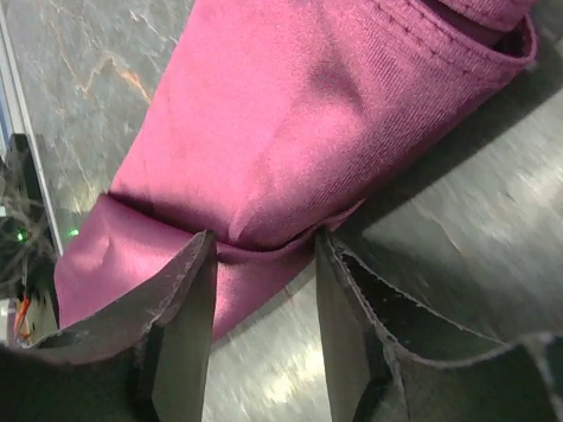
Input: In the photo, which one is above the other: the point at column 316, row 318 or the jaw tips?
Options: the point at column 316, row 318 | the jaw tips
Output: the jaw tips
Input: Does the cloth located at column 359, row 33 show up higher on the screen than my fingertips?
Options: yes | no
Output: yes
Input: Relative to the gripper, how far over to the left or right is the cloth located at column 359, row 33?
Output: 19 millimeters right
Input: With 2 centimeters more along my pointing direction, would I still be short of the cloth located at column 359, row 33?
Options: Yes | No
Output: No
